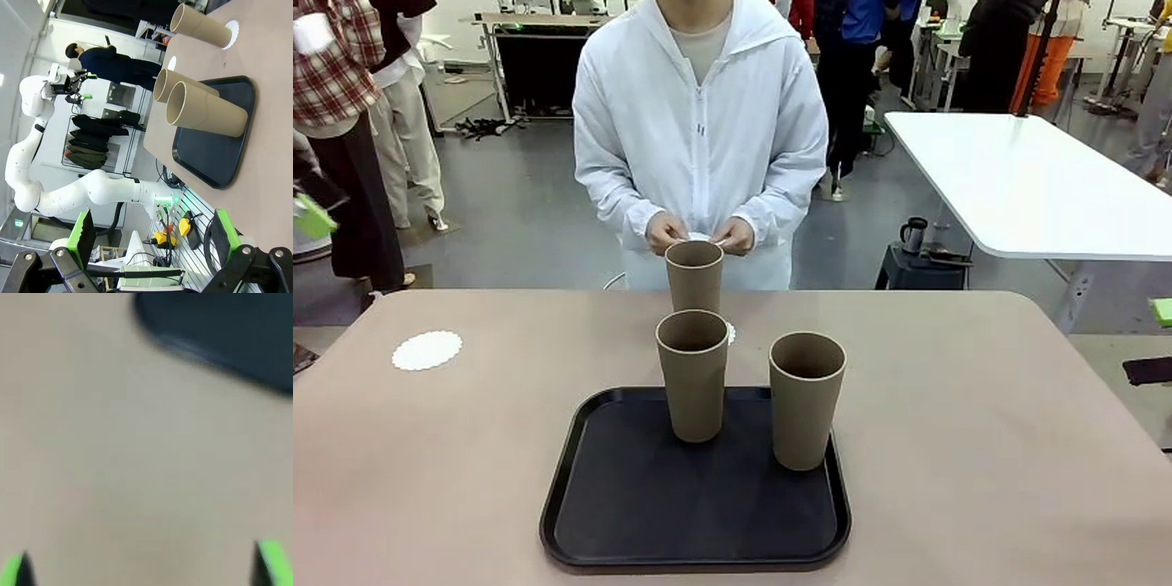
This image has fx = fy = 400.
Input: Can you tell how far the tan worktop located at <109, 430> is from the camera (cm)? Leave out the unit.
Output: 46.2
Input: what depth is the spot at pixel <171, 504> at
Use cm. Leave out the unit.
Output: 46.1
Input: Distance, the tan worktop located at <109, 430> to the spot at pixel <279, 532> (cm)? Leave out the unit.
Output: 24.1
